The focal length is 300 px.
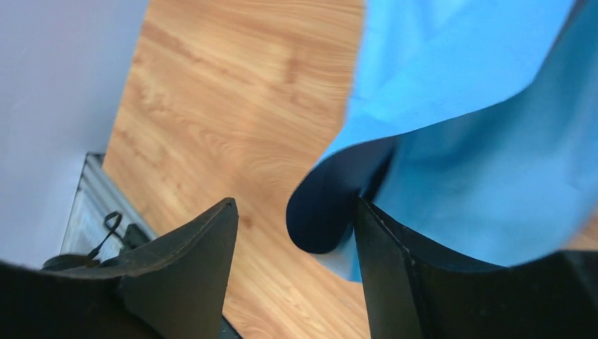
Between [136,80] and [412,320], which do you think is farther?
[136,80]

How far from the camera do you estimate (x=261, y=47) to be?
0.33 metres

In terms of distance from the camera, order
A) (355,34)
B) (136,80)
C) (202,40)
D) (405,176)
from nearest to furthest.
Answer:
1. (405,176)
2. (355,34)
3. (202,40)
4. (136,80)

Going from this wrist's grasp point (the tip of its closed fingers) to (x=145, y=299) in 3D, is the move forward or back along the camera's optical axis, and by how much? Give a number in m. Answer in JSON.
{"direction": "back", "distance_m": 0.088}

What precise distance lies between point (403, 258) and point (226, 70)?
0.33m

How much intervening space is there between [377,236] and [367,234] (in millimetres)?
14

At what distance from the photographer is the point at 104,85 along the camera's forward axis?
0.52 metres

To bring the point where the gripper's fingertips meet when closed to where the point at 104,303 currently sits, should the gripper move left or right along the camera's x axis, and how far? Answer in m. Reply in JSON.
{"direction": "left", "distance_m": 0.027}

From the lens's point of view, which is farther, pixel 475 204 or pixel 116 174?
pixel 116 174

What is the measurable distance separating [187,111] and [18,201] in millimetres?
381

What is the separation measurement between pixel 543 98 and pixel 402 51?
0.10 metres

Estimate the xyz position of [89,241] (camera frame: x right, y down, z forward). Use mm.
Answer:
(-378, 134, 547)

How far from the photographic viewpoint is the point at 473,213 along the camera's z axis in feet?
0.64

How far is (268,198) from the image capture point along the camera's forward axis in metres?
0.32

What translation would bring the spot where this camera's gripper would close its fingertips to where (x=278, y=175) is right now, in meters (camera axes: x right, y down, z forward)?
(-0.012, -0.010, 0.161)

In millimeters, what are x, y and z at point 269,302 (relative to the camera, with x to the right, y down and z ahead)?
(-27, 139, 312)

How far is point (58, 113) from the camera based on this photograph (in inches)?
19.60

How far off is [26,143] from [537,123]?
0.66m

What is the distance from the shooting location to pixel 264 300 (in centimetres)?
31.5

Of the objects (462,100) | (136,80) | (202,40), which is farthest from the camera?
(136,80)

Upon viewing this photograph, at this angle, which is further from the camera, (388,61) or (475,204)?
(388,61)

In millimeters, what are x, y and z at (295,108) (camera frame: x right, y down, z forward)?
(-1, -59, 300)

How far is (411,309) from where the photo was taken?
7.2 centimetres

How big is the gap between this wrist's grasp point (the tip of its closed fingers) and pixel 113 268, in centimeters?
9.3

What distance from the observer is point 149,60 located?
0.46 m

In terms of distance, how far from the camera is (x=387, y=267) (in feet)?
0.30

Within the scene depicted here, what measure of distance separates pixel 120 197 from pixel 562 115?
552 mm
